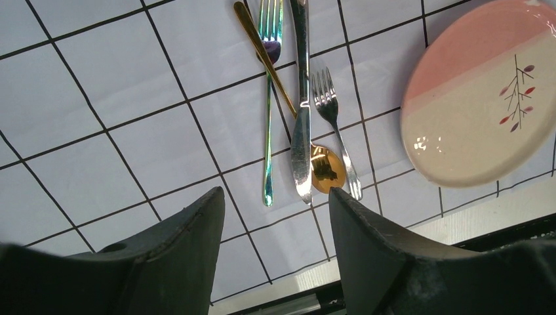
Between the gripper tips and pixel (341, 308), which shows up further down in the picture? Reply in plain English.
Pixel (341, 308) is further down in the picture.
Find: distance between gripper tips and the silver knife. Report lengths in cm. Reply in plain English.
From the end effector fingertips to the silver knife it is 15.4 cm.
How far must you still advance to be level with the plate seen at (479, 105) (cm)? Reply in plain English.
Measured along the approach axis, the fingertips are short of the plate by 16.6 cm.
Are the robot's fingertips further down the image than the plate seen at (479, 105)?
Yes.
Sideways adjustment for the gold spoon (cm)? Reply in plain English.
The left-right offset of the gold spoon with respect to the end effector is 5.8 cm right.
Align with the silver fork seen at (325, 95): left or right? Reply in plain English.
With the gripper as reference, the silver fork seen at (325, 95) sits to the right.
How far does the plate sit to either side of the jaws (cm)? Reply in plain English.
Seen from the wrist camera, the plate is offset from the fingertips by 22.9 cm right.
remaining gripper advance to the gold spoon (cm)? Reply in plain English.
Looking down the gripper's axis, the fingertips are behind the gold spoon by 10.8 cm.
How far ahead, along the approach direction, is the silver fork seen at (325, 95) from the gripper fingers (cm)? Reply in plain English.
In the pointing direction, the distance still to close between the jaws and the silver fork seen at (325, 95) is 15.2 cm.
